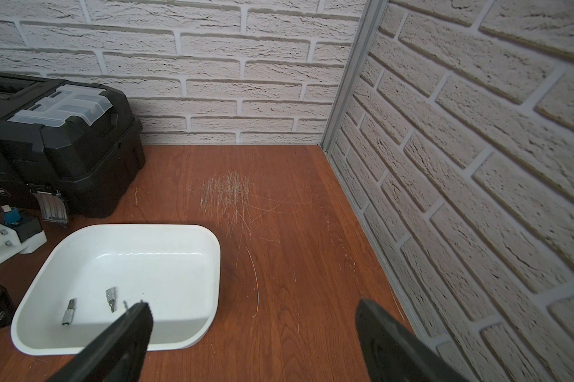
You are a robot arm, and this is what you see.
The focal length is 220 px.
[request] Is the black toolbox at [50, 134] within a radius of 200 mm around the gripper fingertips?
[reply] No.
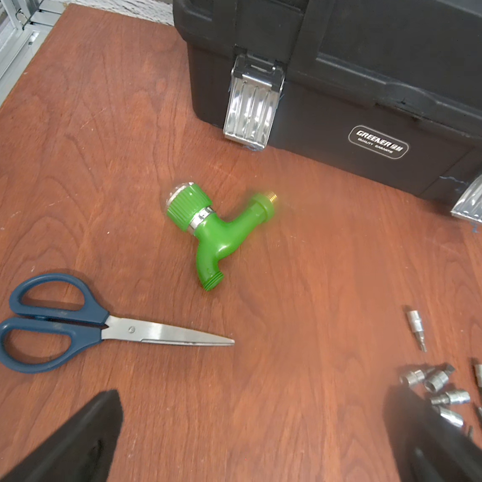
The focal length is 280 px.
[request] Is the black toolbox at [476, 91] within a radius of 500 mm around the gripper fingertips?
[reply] Yes.
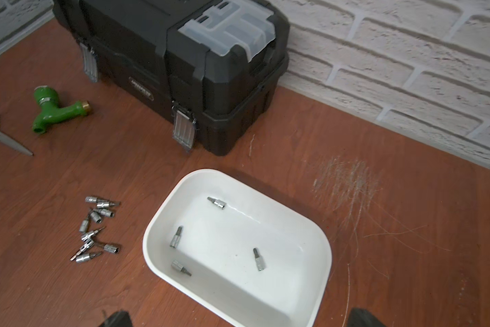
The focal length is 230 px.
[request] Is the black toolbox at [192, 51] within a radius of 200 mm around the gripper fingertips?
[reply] No.
